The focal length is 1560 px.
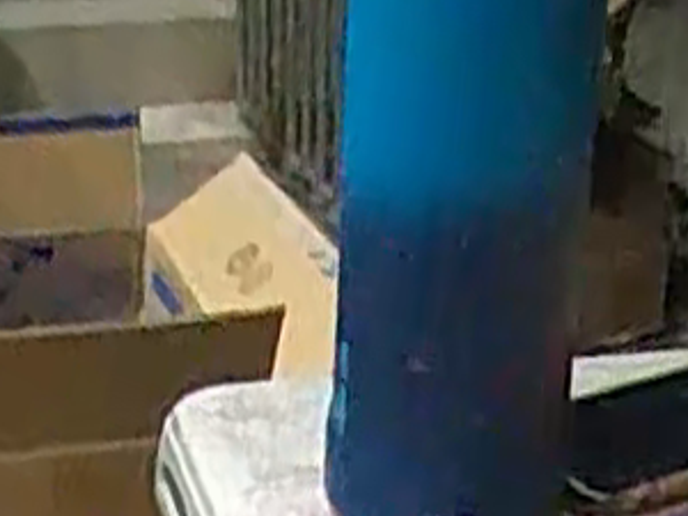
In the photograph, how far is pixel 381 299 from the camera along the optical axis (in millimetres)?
830

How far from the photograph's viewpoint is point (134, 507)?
3.597 ft

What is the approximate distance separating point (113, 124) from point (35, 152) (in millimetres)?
75

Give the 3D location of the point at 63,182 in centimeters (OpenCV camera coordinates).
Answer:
(-25.8, -6.9, 142.2)

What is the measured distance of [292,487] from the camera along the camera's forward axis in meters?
0.625

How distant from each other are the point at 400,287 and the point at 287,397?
0.130 metres

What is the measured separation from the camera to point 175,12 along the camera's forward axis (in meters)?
2.940

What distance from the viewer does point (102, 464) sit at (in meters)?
1.089

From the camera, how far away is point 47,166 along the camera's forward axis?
4.647 feet

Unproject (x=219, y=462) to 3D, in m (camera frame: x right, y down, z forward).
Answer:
(-0.053, 0.087, 0.664)

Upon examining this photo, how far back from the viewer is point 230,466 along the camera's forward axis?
2.178 ft

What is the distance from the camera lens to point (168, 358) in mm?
1035

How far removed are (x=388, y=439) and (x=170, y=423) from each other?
25.3 cm

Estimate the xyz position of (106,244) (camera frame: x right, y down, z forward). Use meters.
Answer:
(-0.218, -0.013, 1.430)

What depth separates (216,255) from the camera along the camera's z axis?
1381mm
